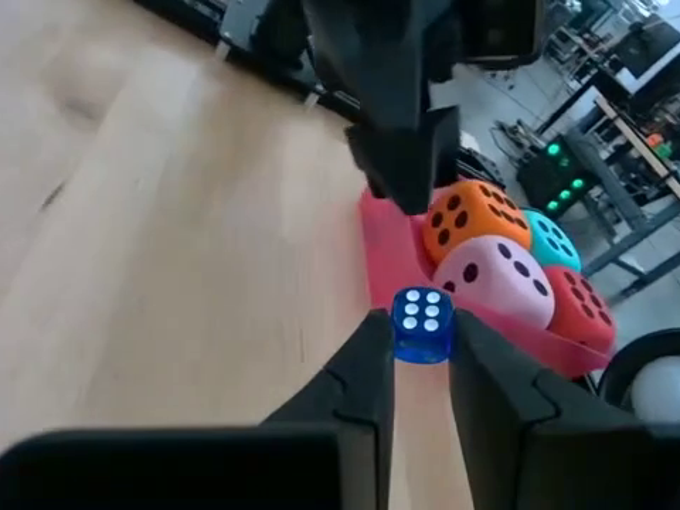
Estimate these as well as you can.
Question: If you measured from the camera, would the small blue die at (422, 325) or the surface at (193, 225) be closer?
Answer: small blue die at (422, 325)

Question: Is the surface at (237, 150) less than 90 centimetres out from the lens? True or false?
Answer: true

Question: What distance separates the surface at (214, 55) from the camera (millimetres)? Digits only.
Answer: 486

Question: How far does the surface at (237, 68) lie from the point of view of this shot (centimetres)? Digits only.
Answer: 49.5

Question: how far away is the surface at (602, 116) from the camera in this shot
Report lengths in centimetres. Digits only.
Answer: 347.1

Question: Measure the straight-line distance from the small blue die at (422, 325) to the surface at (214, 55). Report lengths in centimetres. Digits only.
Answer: 46.9

